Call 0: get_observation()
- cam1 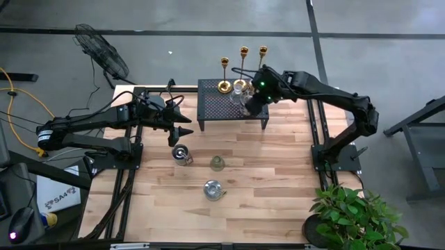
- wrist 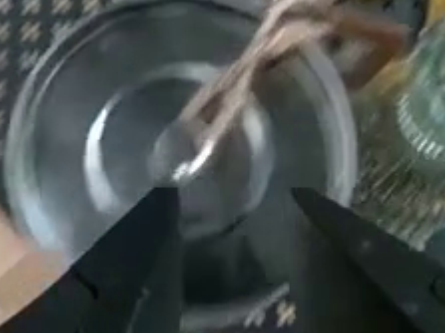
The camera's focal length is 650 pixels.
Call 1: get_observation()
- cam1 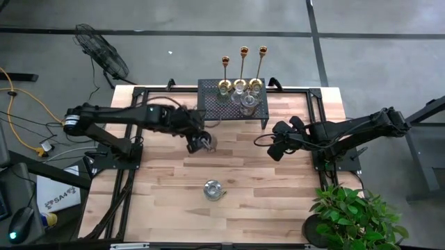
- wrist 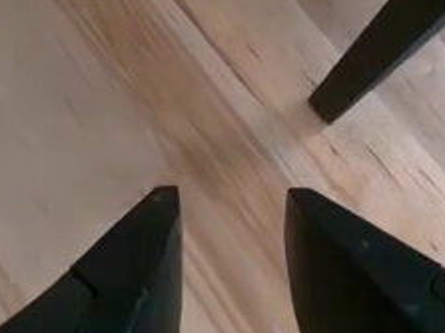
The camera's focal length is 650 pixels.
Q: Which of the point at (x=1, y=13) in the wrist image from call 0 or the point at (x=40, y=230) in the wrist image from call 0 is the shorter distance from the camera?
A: The point at (x=40, y=230) in the wrist image from call 0.
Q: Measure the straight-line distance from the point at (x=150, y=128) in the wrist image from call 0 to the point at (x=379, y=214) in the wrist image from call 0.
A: About 80 mm.
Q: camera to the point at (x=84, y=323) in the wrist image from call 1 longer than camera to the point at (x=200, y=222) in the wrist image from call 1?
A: No.
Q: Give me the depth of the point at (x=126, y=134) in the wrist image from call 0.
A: About 151 mm.
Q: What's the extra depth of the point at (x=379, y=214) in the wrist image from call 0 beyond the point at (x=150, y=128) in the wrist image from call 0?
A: About 43 mm.
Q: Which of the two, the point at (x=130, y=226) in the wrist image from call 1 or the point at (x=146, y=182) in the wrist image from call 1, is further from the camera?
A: The point at (x=146, y=182) in the wrist image from call 1.
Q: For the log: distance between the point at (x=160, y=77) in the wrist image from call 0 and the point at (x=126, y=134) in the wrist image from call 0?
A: About 16 mm.
